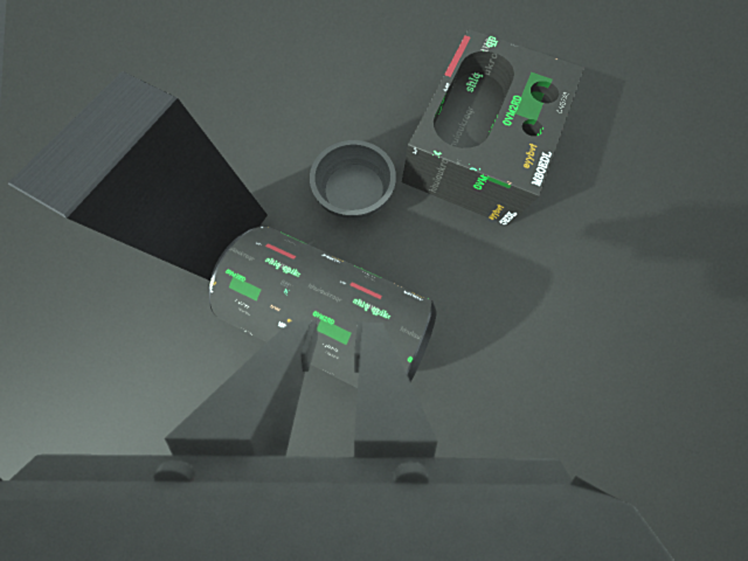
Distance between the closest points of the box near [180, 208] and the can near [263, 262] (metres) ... 0.03 m
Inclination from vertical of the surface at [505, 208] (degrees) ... 0°
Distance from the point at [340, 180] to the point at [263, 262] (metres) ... 0.11 m
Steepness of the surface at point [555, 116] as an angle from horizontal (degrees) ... 0°
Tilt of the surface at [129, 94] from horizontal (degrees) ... 0°
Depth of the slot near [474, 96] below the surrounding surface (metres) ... 0.02 m
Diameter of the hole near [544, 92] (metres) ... 0.02 m
